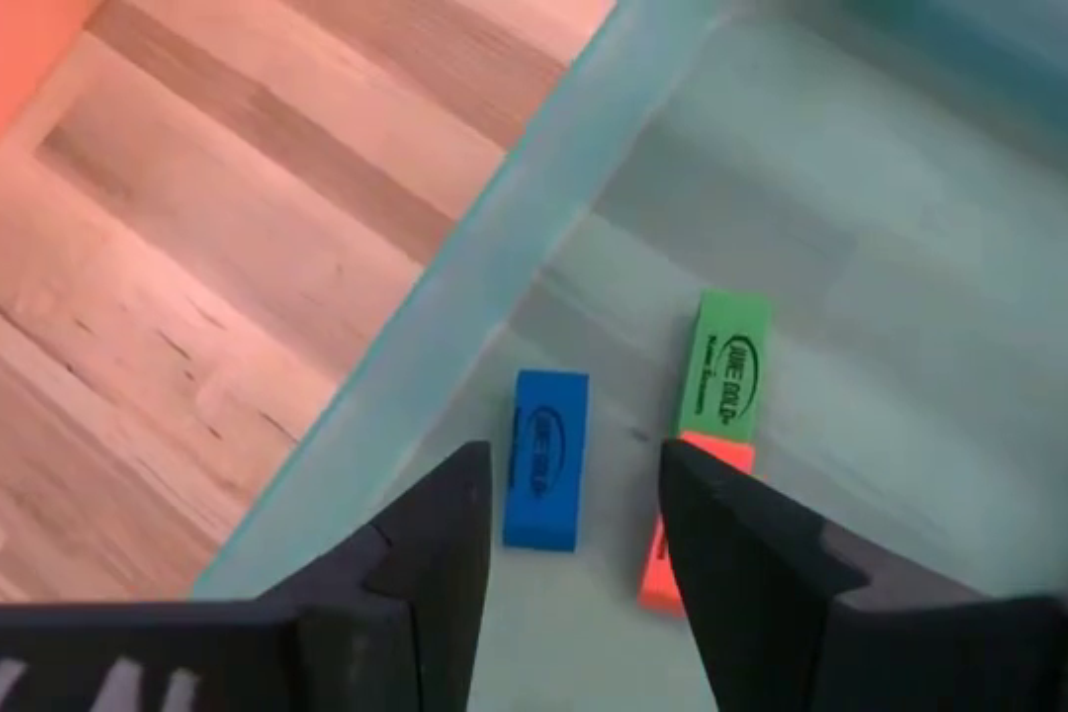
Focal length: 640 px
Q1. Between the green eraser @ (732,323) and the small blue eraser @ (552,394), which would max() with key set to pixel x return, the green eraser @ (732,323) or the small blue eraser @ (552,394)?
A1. the green eraser

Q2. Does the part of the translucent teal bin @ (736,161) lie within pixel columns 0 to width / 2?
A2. no

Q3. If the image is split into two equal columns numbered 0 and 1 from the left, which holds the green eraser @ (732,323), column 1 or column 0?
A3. column 1

